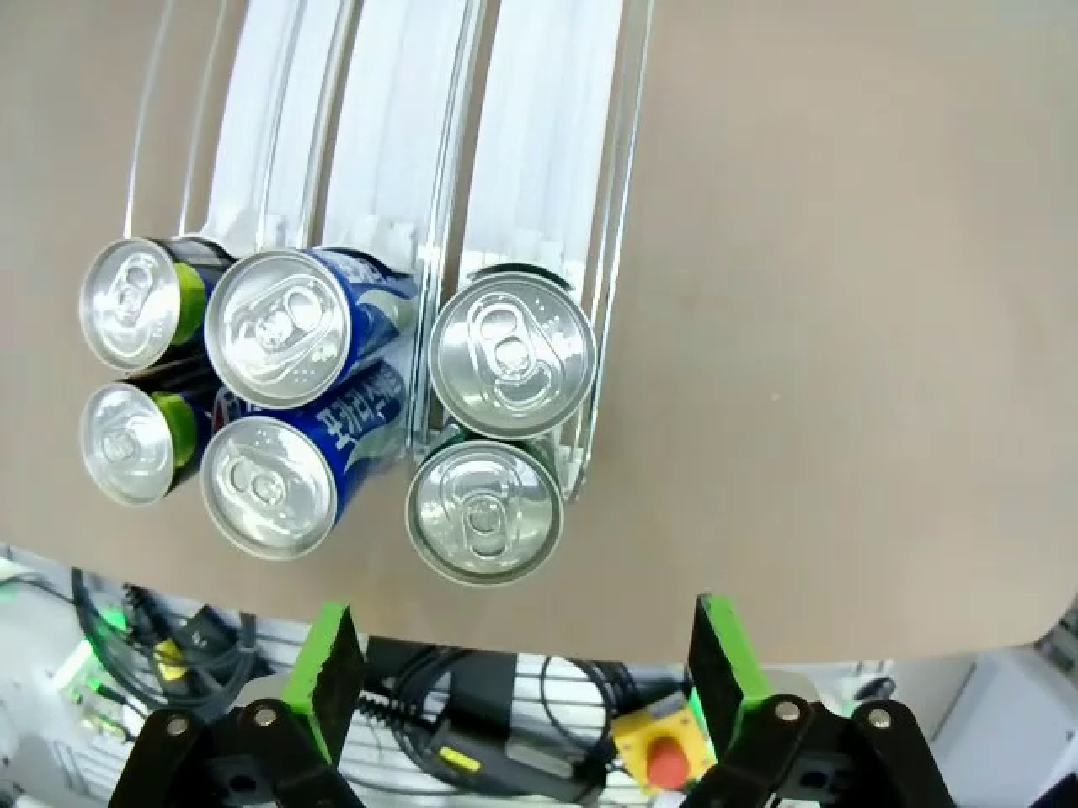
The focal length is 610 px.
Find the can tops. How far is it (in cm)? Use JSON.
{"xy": [509, 354], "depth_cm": 18.4}
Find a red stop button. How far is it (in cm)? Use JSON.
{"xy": [669, 763], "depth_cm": 45.3}
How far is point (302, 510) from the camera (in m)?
0.19
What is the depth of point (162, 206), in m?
0.30
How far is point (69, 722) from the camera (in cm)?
45.5
